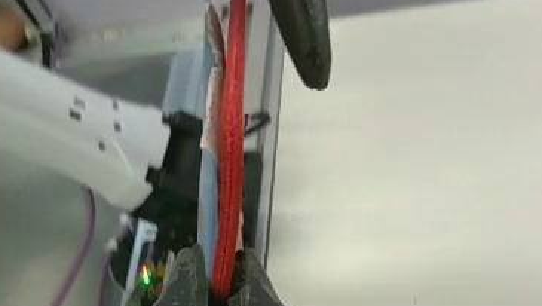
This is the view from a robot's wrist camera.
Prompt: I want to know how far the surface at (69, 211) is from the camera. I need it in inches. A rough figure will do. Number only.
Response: 25

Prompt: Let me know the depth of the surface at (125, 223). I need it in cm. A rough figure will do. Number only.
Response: 61

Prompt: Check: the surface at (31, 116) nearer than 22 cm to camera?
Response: No.

